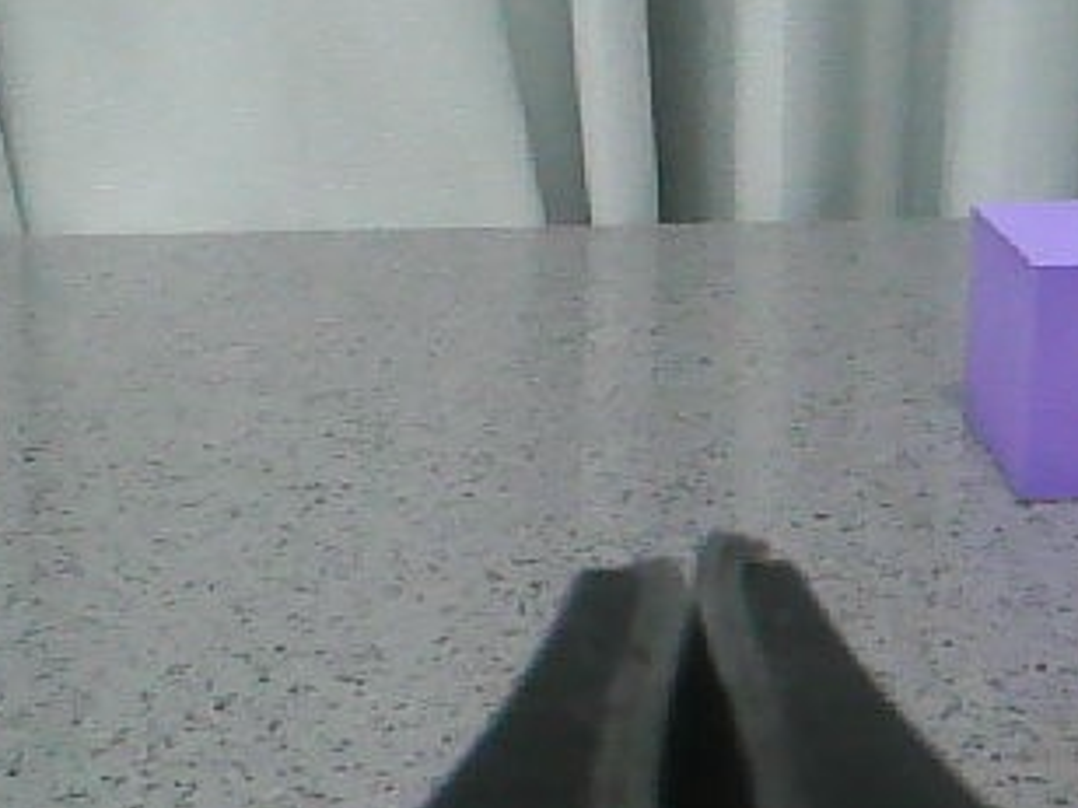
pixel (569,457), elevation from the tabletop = 0 cm
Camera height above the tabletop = 17 cm
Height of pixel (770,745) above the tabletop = 12 cm
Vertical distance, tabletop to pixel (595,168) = 2 cm
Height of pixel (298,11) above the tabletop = 8 cm
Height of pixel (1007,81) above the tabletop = 5 cm
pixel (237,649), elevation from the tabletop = 0 cm
